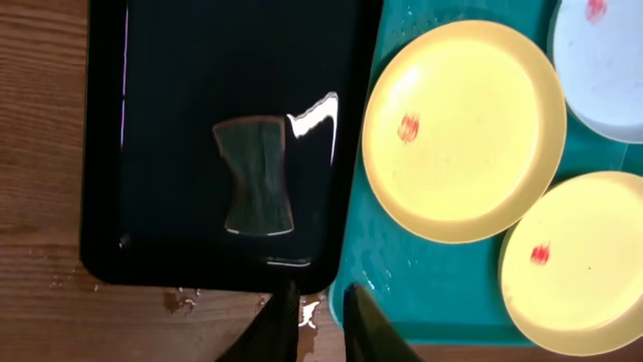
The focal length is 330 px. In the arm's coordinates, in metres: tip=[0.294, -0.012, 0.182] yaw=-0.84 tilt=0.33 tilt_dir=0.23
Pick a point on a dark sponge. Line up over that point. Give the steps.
Dark sponge: pixel (255, 176)
Where the gripper would land: (286, 189)
Offset right in the picture: about -0.023 m
Offset up in the picture: about 0.011 m
Picture right, in the arm's axes = (cos(yaw), sin(yaw)) = (cos(-0.84), sin(-0.84)) = (0.667, -0.745)
Picture up, in the arm's axes = (-sin(yaw), cos(yaw)) = (0.745, 0.667)
Move = offset right * picture right + offset up * picture up = -0.023 * (0.667, -0.745) + 0.011 * (0.745, 0.667) = (-0.007, 0.024) m
Target = tip + move = (0.294, -0.012) + (-0.007, 0.024) = (0.287, 0.012) m
Length of the move = sqrt((-0.007)^2 + 0.024^2) = 0.025 m
Lined up before the move (within 0.02 m)? 0.025 >= 0.02, so no
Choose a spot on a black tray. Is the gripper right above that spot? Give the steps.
Black tray: pixel (161, 81)
Where the gripper would land: (286, 189)
Offset right in the picture: about -0.093 m
Offset up in the picture: about 0.082 m
Picture right, in the arm's axes = (cos(yaw), sin(yaw)) = (cos(-0.84), sin(-0.84)) = (0.667, -0.745)
Picture up, in the arm's axes = (-sin(yaw), cos(yaw)) = (0.745, 0.667)
Move = offset right * picture right + offset up * picture up = -0.093 * (0.667, -0.745) + 0.082 * (0.745, 0.667) = (-0.001, 0.124) m
Target = tip + move = (0.294, -0.012) + (-0.001, 0.124) = (0.293, 0.112) m
Length of the move = sqrt((-0.001)^2 + 0.124^2) = 0.124 m
Lined up (within 0.02 m)? 0.124 >= 0.02, so no
